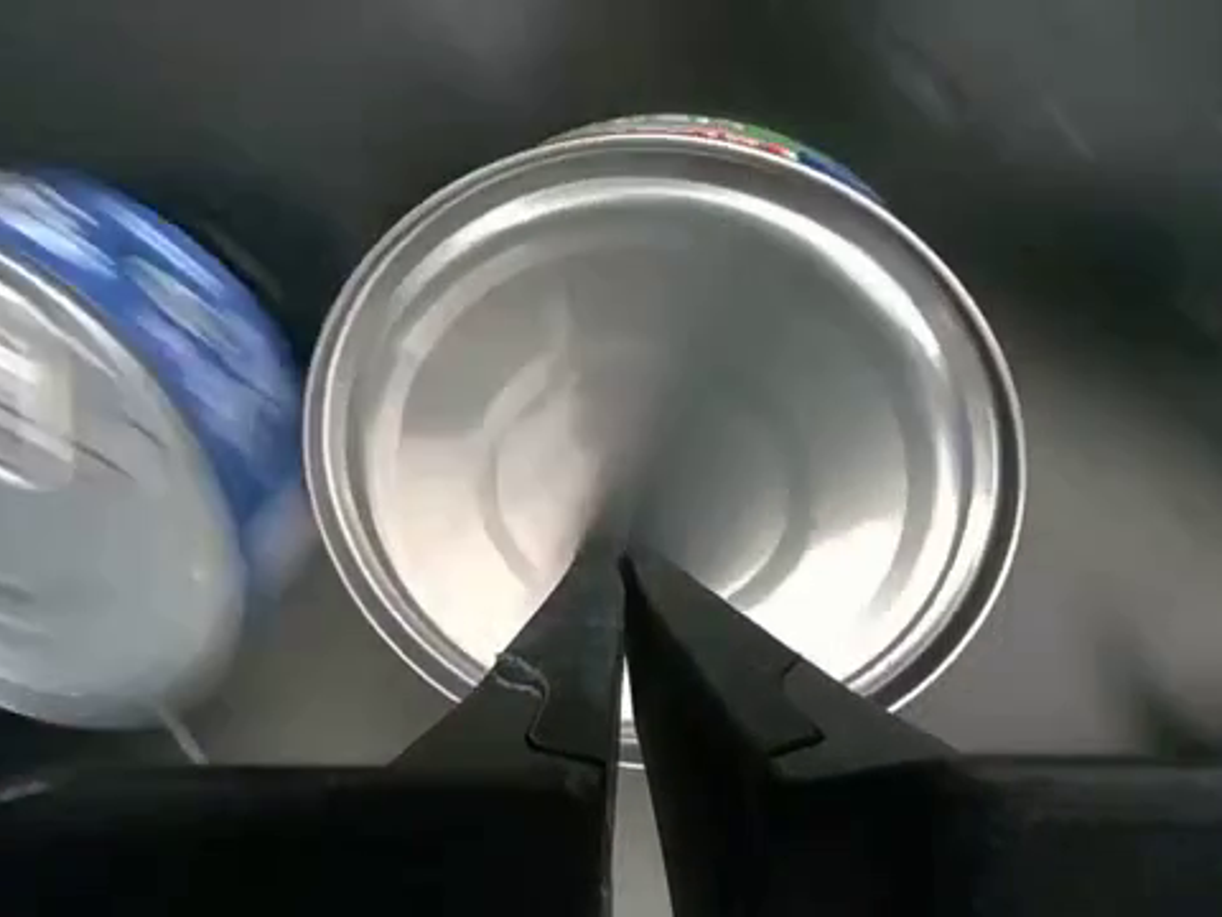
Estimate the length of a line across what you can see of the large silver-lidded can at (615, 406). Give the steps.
True span ≈ 9.1 cm
Endpoints: (309, 400), (1017, 416)
Apparent span = sqrt((1017 - 309)^2 + (416 - 400)^2) = 708 px
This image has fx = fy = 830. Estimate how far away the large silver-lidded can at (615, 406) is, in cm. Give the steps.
Distance from the camera = focal length * true span / apparent span = 830 * 9.1 / 708 = 10.7 cm
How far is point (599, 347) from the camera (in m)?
0.104
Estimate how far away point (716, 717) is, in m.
0.068
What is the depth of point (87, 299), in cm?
10.4
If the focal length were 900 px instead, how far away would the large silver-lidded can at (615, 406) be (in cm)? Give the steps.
Distance from the camera = focal length * true span / apparent span = 900 * 9.1 / 708 = 11.6 cm
